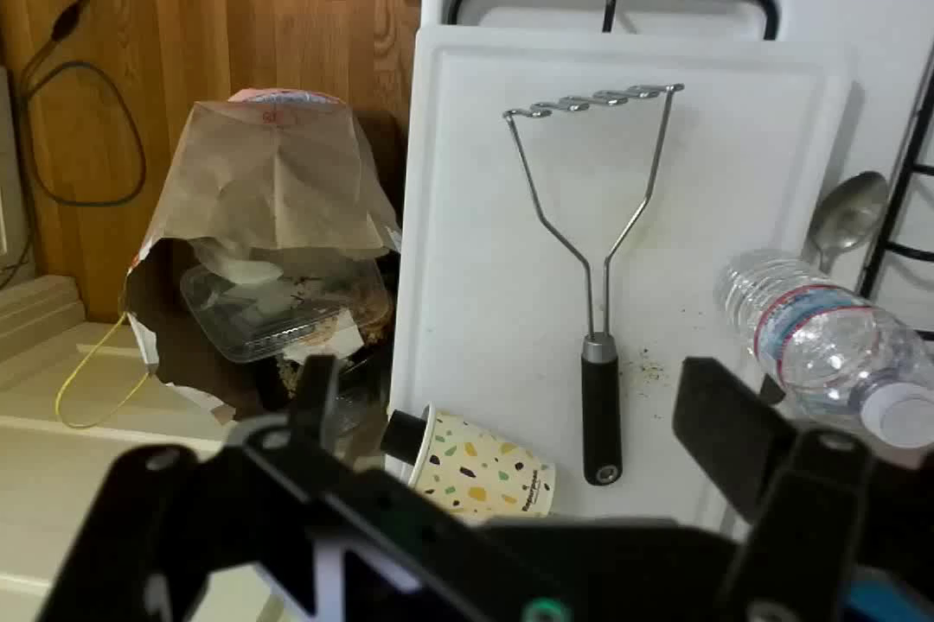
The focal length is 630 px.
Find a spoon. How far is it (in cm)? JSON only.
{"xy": [851, 208], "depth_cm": 43.0}
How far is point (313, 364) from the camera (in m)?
0.149
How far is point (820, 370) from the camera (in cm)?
32.5
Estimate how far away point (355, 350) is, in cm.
77.6
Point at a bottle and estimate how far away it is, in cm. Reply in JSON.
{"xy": [840, 352], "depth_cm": 31.9}
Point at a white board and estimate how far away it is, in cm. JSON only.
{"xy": [489, 312], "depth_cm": 50.8}
